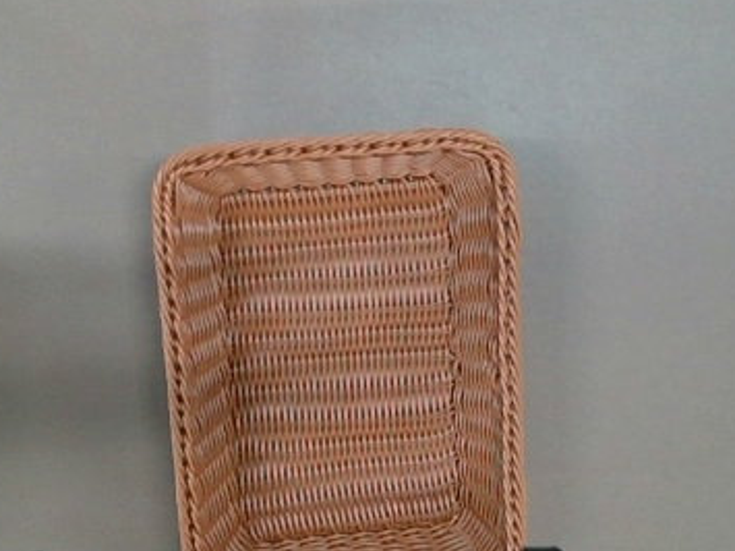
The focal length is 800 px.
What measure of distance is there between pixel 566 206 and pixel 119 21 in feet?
1.16

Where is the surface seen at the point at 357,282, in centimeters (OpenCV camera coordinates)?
(-0.8, 0.5, 60.1)

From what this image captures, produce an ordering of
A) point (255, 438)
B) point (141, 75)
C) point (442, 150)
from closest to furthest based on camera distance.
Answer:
point (442, 150)
point (141, 75)
point (255, 438)

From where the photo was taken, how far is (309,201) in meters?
0.59

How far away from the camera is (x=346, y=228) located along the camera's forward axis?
0.59 m

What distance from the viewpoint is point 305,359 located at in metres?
0.61

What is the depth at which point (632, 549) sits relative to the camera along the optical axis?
64.3cm

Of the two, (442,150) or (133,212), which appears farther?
(133,212)

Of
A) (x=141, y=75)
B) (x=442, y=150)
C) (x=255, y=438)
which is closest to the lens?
(x=442, y=150)

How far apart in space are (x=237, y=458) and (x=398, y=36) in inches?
13.42

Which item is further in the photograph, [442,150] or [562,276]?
[562,276]

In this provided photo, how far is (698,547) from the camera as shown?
0.65 metres

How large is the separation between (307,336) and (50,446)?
21.8cm

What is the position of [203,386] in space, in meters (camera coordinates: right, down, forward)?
(-0.120, 0.081, 0.582)

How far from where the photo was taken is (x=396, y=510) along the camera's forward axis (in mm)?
631

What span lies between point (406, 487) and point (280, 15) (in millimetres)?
369

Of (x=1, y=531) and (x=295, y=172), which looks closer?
(x=295, y=172)

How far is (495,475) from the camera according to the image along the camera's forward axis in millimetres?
589

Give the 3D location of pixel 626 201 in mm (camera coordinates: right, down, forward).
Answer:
(192, -55, 603)

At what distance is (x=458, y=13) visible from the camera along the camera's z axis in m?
0.58

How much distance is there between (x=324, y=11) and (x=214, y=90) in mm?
97

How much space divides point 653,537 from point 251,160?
0.43m

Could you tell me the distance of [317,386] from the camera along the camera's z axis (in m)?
0.61
